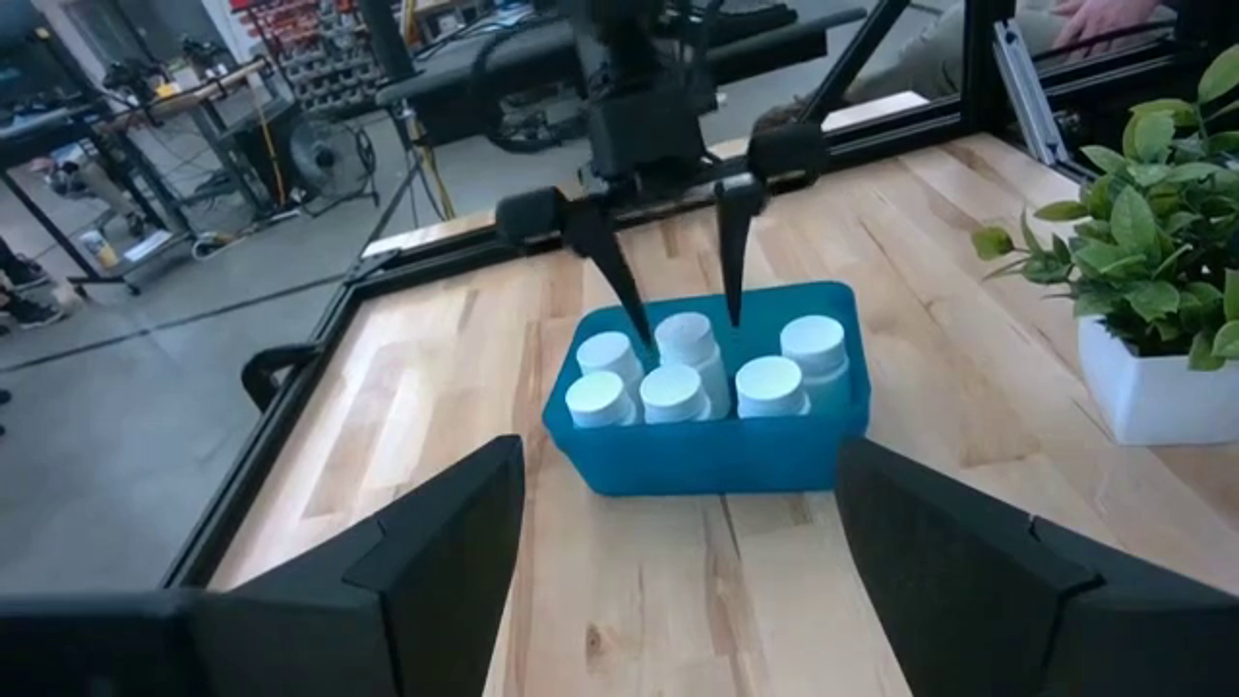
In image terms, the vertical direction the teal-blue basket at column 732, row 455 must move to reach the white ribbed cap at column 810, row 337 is up.
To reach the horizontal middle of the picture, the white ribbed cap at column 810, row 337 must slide left.
